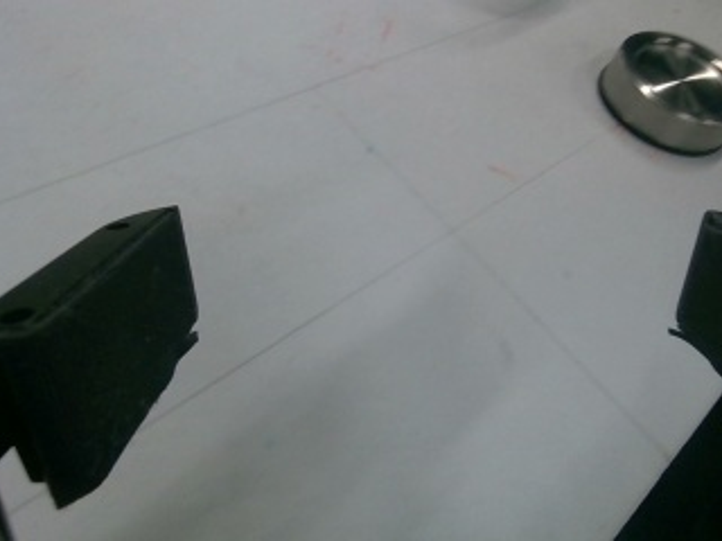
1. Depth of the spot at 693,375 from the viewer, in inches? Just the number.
6.6
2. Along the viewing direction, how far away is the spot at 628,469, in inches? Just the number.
5.8
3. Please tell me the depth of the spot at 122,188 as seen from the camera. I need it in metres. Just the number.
0.180
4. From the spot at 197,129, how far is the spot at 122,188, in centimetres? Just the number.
3.8
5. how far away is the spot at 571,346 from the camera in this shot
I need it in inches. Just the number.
6.6
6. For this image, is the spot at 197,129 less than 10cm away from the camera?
No.
